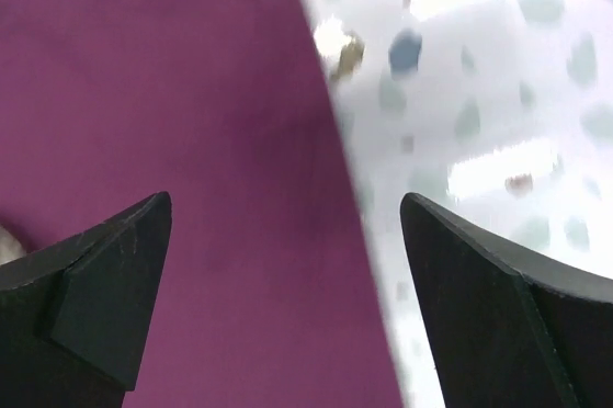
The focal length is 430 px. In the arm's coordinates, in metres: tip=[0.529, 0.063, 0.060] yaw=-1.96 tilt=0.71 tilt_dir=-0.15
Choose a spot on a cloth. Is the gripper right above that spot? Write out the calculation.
Cloth: pixel (147, 67)
Where the gripper would land: (302, 179)
Gap right in the image ≈ -0.066 m
Gap up in the image ≈ 0.045 m
Image right, in the arm's axes = (cos(yaw), sin(yaw)) = (cos(-1.96), sin(-1.96)) = (-0.379, -0.925)
Image up, in the arm's axes = (-sin(yaw), cos(yaw)) = (0.925, -0.379)
Move = gap right × image right + gap up × image up = -0.066 × (-0.379, -0.925) + 0.045 × (0.925, -0.379) = (0.067, 0.044) m
New position = tip + move = (0.529, 0.063) + (0.067, 0.044) = (0.596, 0.107) m
Length of the move = √(0.067² + 0.044²) = 0.080 m
Lined up (within 0.02 m)? 0.080 ≥ 0.02, so no
